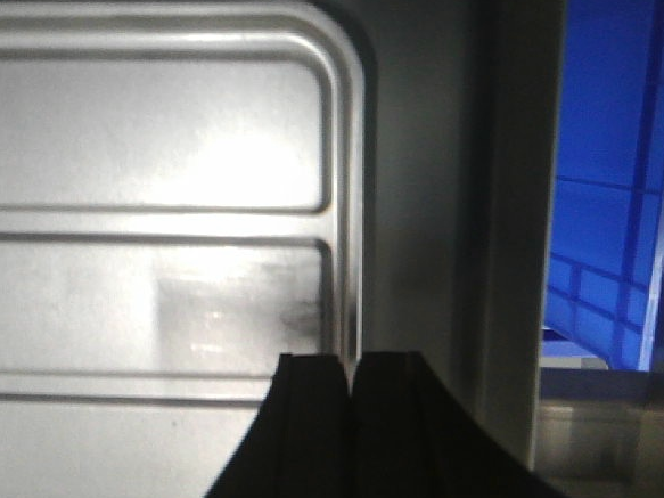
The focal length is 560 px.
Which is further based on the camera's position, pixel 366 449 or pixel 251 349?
pixel 251 349

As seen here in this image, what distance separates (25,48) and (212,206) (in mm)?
57

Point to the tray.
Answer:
(150, 213)

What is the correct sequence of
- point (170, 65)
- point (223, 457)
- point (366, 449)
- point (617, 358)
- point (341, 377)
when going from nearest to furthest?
point (366, 449) → point (341, 377) → point (170, 65) → point (223, 457) → point (617, 358)

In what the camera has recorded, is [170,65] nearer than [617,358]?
Yes

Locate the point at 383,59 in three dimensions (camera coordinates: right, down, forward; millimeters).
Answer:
(12, -45, 134)

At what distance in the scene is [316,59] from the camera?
0.133 m

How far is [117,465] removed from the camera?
170mm

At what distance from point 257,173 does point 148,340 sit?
0.056m

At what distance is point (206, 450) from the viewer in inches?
6.56

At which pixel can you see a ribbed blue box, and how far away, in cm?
[606,235], 41.3 cm

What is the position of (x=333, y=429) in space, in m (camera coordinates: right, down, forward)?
(0.000, 0.029, 0.090)

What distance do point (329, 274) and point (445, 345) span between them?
40 mm

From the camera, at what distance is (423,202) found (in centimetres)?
14.6

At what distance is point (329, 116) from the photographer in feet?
0.453

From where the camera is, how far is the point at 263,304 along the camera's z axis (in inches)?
6.12

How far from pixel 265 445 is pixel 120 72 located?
0.096m

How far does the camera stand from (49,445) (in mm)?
167

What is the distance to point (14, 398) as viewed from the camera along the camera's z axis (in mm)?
162
